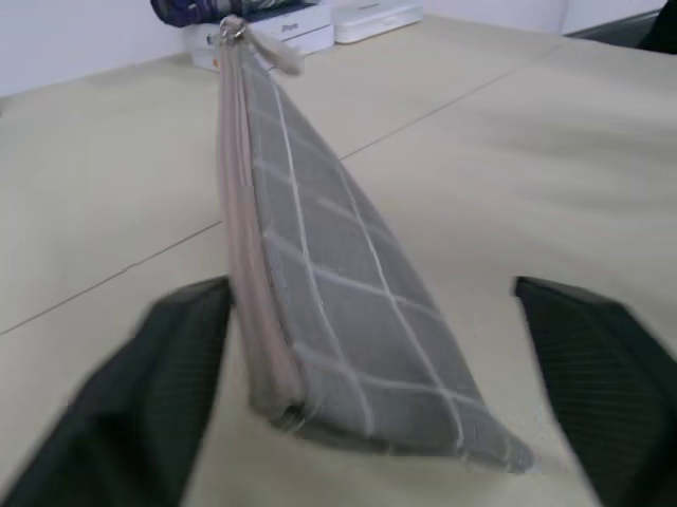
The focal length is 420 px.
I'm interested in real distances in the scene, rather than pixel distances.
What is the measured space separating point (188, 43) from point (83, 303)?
1.276 ft

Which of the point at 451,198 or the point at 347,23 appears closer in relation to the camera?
the point at 451,198

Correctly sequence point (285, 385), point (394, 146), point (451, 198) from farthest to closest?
point (394, 146), point (451, 198), point (285, 385)

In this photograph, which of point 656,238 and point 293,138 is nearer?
point 293,138

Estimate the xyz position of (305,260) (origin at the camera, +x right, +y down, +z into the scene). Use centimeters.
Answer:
(-0.8, 0.1, 10.5)

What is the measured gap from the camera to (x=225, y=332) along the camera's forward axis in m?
0.091

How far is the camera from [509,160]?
0.313 meters

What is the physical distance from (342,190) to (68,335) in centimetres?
15.1

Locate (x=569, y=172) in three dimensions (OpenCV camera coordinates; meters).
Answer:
(0.165, -0.059, 0.295)

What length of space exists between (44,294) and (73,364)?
0.059m

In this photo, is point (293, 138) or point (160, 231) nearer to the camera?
point (293, 138)

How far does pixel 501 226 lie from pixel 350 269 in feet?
0.514

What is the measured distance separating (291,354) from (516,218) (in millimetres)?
217

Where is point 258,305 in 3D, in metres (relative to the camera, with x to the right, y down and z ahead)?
(-0.017, 0.011, 0.087)

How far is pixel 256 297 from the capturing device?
3.49 inches

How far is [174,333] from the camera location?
0.068 meters

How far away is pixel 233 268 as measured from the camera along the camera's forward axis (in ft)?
0.320

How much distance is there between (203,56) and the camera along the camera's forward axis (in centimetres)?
48.7

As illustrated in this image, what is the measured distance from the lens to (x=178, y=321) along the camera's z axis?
7.0cm

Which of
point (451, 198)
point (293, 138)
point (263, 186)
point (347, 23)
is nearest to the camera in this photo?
point (263, 186)

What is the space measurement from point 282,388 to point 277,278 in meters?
0.026

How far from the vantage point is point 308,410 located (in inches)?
2.89

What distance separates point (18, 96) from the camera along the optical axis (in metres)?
0.459
